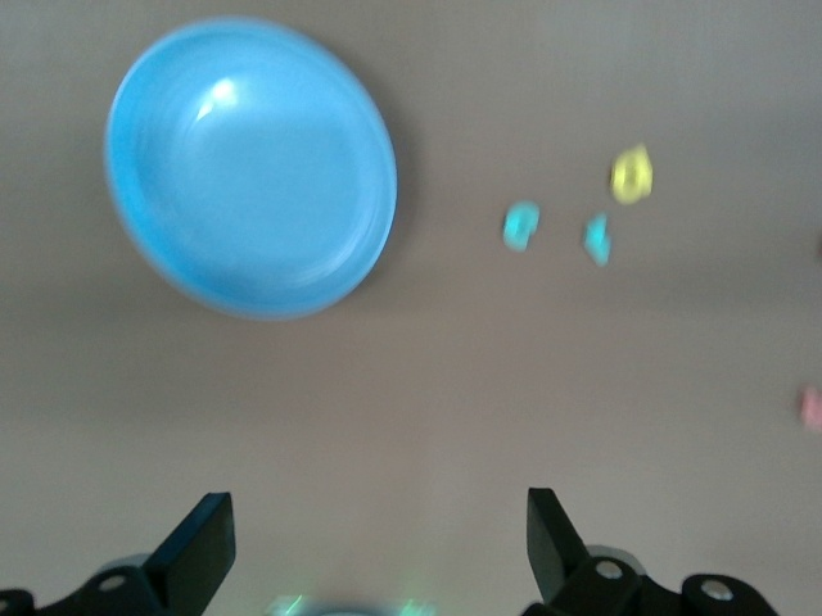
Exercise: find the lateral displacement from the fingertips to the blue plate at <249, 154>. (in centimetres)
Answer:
10.7 cm left
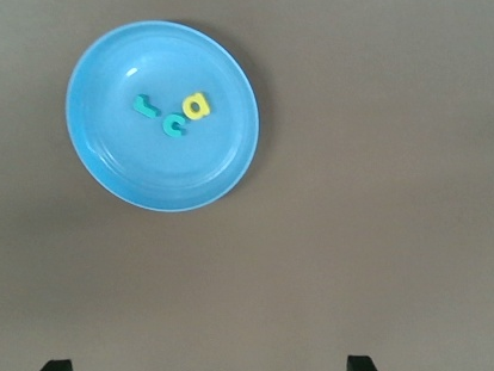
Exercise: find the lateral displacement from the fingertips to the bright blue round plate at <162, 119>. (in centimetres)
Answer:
7.4 cm left
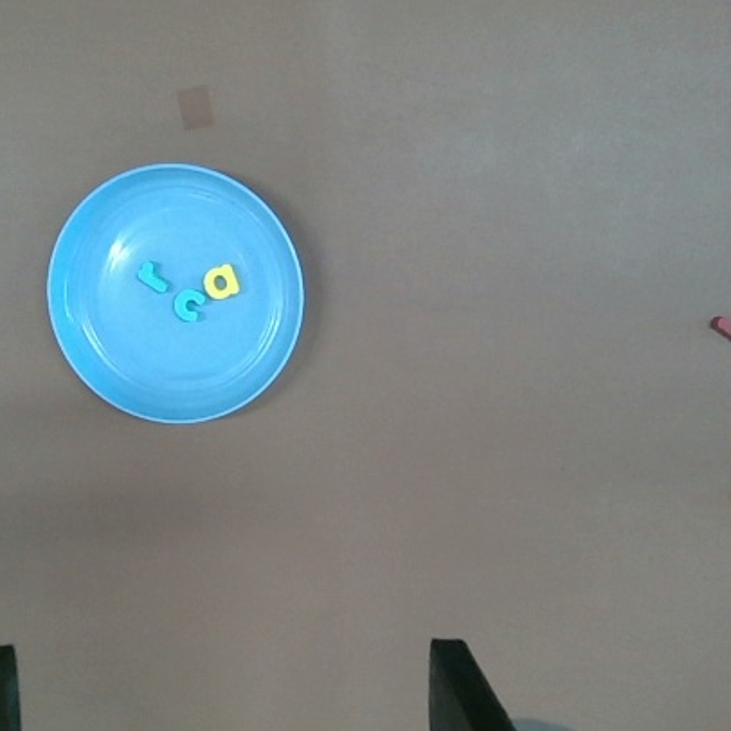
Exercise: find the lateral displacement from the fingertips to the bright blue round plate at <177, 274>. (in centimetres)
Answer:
6.5 cm left
